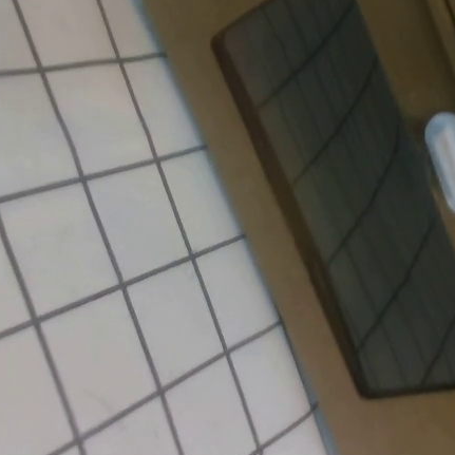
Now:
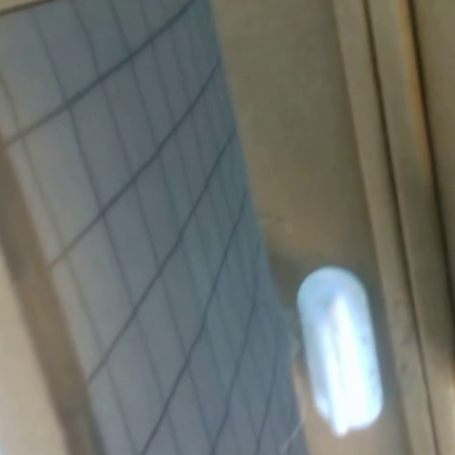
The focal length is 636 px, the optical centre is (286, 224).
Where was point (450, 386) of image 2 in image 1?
out of view
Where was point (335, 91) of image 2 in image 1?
[420, 14]
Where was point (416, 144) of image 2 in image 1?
out of view
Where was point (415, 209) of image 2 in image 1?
out of view
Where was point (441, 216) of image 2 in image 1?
out of view
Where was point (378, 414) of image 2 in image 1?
out of view
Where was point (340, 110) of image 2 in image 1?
[425, 23]
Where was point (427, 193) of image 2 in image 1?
out of view
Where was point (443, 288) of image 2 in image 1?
out of view
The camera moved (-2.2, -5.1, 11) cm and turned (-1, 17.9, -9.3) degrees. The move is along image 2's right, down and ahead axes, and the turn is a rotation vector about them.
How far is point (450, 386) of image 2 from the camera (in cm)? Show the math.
Same point in image 1: out of view, so can't triangulate
Depth: about 13.9 cm
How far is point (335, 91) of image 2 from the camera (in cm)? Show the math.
Same point in image 1: (420, 14)
Lens distortion: small
With the camera's turn undone = (420, 14) rotated by (1, -17.9, 9.3) degrees = (253, 15)
Shift in x = 253 - 335 = -82 px
Pixels from centre = 253 - 286 = -33 px
Depth = (focal length * move right - pixels from centre * move ahead) / shift = (636 * (-2.2) - (-33) * 11) / (-82) = (-1399.2 - (-363)) / (-82) = -1036.2 / (-82) = 12.6 cm
